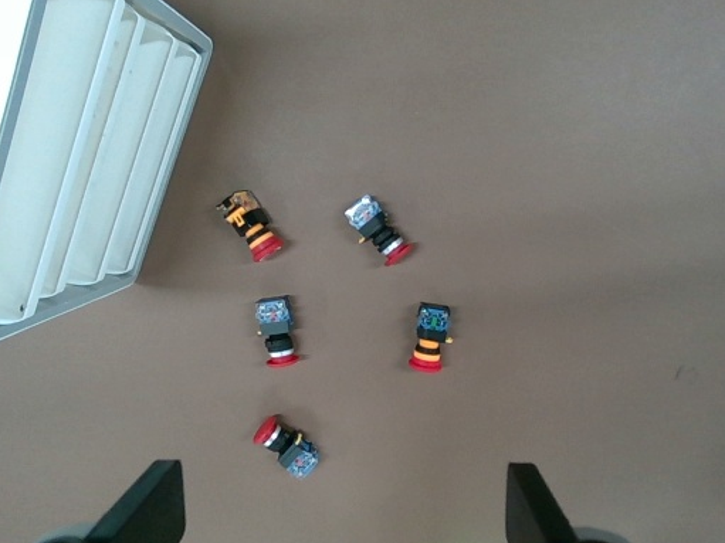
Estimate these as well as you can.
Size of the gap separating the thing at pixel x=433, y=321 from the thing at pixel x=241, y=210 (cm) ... 16.5
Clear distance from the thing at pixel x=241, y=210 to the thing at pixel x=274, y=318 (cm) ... 4.3
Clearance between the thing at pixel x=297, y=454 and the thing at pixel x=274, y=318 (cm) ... 6.6
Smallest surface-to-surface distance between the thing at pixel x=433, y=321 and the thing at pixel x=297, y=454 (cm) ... 15.8
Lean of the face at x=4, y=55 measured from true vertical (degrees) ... 90
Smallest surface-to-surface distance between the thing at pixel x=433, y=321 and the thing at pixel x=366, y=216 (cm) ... 5.2
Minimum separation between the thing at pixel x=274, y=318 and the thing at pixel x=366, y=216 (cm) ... 10.2
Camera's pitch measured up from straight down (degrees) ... 10
